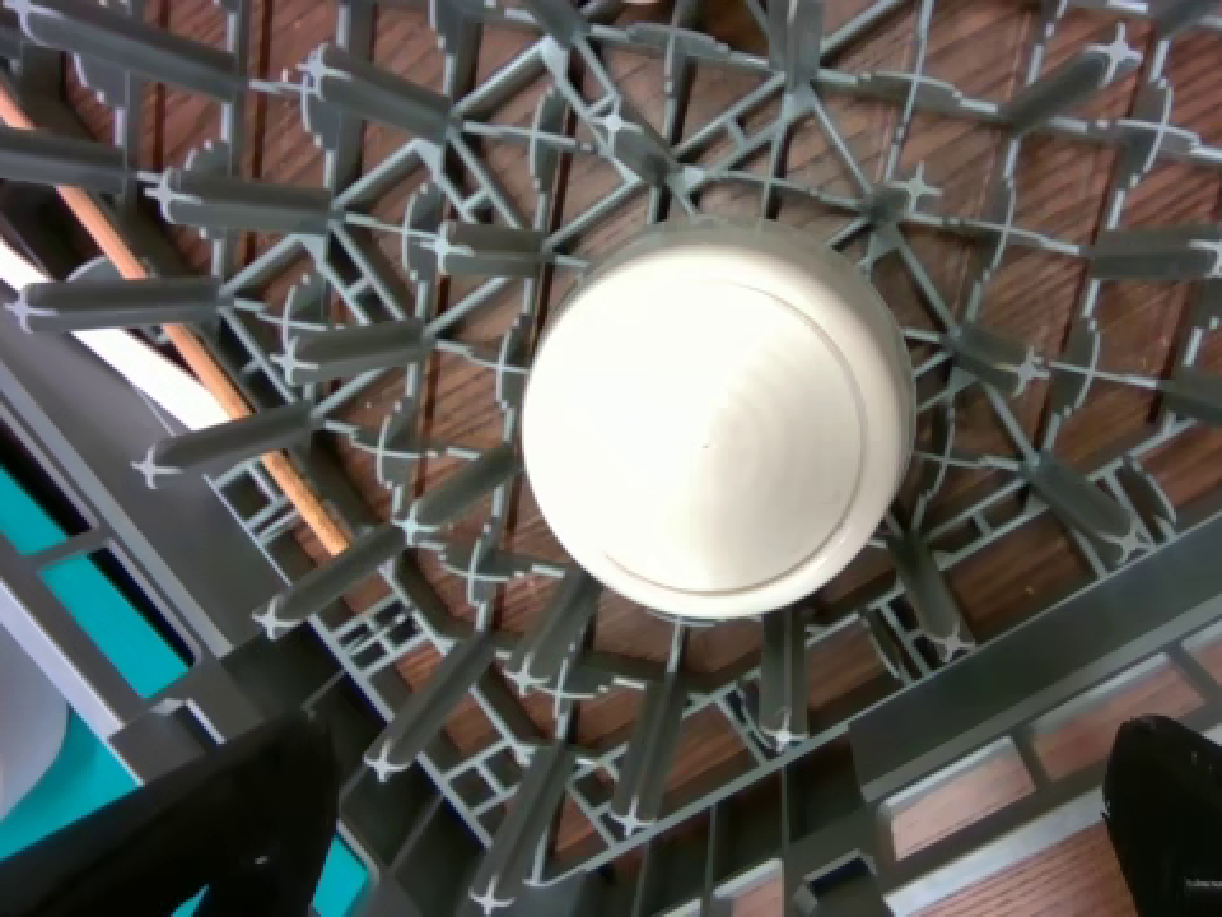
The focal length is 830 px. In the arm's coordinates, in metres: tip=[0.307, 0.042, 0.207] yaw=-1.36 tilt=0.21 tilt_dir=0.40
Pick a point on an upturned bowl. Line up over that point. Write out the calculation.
Upturned bowl: pixel (716, 421)
Spot straight below the gripper: (742, 496)
Gap right in the picture ≈ -0.006 m
Gap up in the picture ≈ 0.019 m
Picture right, in the arm's axes = (cos(yaw), sin(yaw)) = (cos(-1.36), sin(-1.36)) = (0.209, -0.978)
Picture up, in the arm's axes = (-sin(yaw), cos(yaw)) = (0.978, 0.209)
Move = gap right × picture right + gap up × picture up = -0.006 × (0.209, -0.978) + 0.019 × (0.978, 0.209) = (0.017, 0.010) m
Goal = tip + move = (0.307, 0.042) + (0.017, 0.010) = (0.324, 0.052) m
Distance to move = √(0.017² + 0.010²) = 0.01972 m
Lined up before the move (within 0.02 m)? 0.01972 < 0.02, so yes
